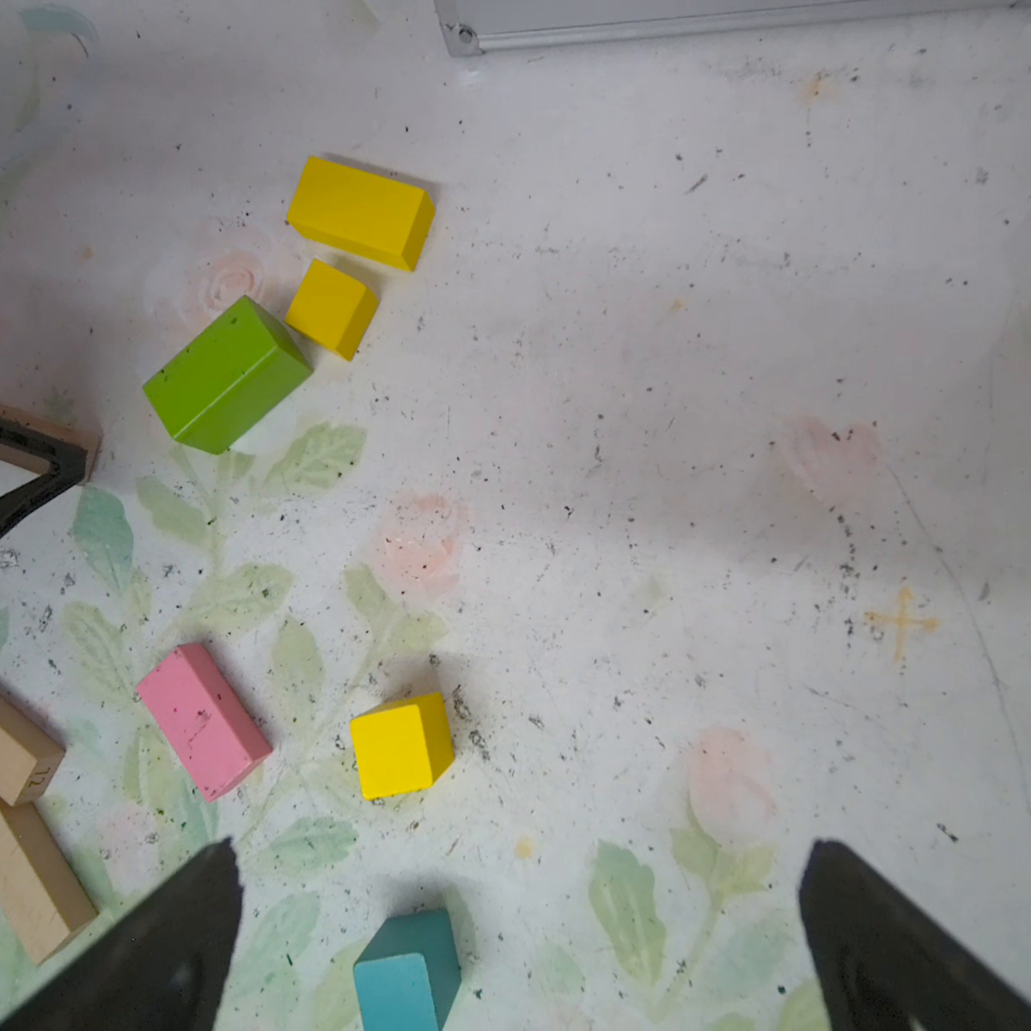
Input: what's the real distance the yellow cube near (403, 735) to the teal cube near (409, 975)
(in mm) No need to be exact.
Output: about 82 millimetres
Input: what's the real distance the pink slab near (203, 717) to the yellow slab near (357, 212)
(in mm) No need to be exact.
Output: about 220 millimetres
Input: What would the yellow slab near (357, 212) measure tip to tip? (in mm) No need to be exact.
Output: about 63 millimetres
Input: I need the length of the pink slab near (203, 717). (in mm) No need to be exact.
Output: about 61 millimetres
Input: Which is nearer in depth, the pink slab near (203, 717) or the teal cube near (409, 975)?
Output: the teal cube
